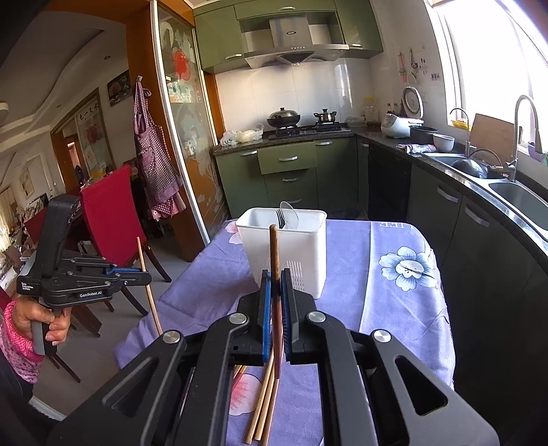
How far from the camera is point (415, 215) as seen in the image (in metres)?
0.909

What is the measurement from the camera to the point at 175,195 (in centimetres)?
139.4

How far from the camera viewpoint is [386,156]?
113.4 centimetres

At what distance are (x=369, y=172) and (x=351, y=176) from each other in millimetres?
336

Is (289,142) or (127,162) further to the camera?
(127,162)

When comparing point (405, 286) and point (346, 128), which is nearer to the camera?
point (405, 286)

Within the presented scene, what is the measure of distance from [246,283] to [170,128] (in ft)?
3.701

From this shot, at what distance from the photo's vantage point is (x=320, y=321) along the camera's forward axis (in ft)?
0.251

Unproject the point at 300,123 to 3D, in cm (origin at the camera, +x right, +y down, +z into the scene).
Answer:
(30.0, -111.1, 207.2)

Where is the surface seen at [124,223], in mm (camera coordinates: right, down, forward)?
(-943, -18, 1113)

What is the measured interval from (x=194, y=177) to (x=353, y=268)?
1313mm

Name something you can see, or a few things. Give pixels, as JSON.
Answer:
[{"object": "dark brown chopstick", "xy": [274, 247]}]

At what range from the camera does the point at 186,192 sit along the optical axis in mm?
1305

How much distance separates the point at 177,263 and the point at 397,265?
177.1 centimetres

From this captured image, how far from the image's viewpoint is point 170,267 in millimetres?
1727

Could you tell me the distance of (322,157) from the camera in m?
1.719

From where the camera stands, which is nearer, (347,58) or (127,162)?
(347,58)

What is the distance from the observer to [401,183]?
1.003 meters
